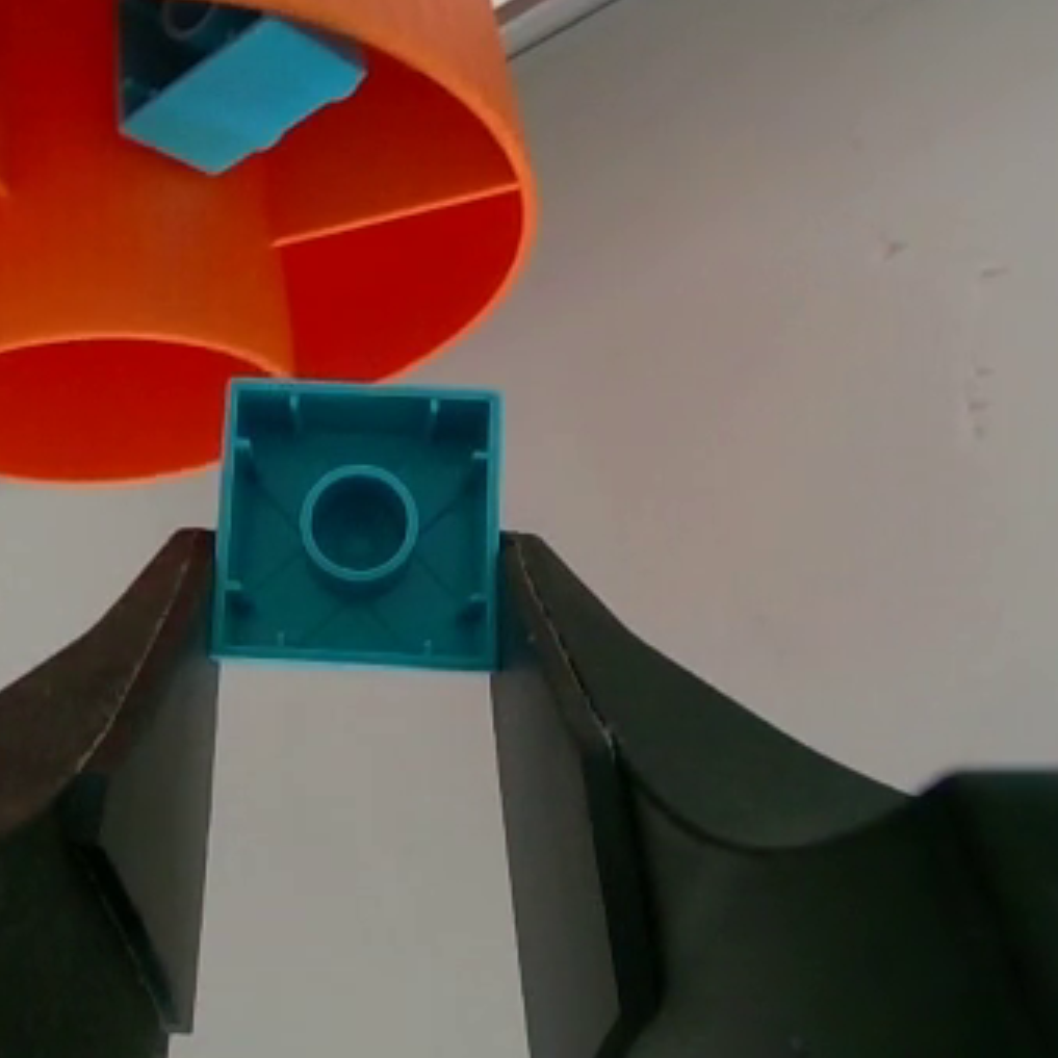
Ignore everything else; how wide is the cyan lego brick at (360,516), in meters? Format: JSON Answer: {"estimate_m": 0.031}
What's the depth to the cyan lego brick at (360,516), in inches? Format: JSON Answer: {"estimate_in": 5.7}
